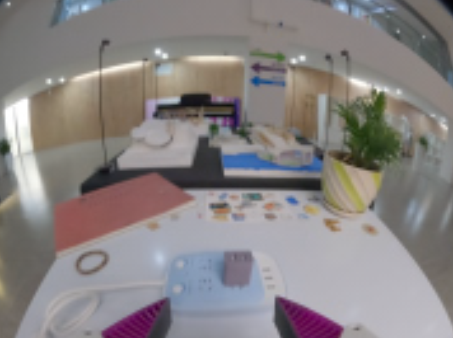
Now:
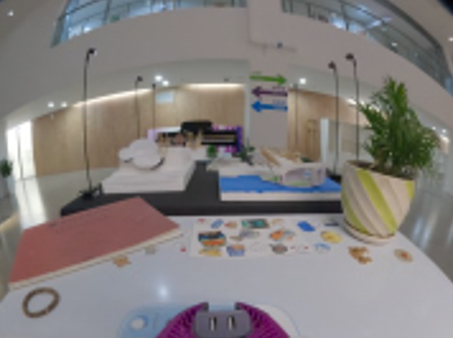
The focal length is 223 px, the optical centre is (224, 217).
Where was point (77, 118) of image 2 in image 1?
[75, 91]
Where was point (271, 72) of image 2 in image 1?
[271, 49]
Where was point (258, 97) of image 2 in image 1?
[257, 72]
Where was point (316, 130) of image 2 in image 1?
[314, 105]
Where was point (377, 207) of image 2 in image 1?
[348, 190]
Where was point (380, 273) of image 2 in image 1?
[346, 240]
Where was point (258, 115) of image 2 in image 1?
[256, 89]
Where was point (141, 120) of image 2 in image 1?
[139, 92]
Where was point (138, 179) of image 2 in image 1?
[150, 156]
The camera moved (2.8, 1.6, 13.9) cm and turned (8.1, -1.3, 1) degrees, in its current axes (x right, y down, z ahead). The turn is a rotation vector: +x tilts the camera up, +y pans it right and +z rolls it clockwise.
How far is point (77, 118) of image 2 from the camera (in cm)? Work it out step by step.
Same point in image 1: (75, 91)
Lens distortion: too large to triangulate
Depth by eye ≈ 479.4 cm
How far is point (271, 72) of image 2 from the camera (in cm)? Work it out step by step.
Same point in image 1: (271, 49)
Lens distortion: too large to triangulate
Depth by eye ≈ 297.3 cm
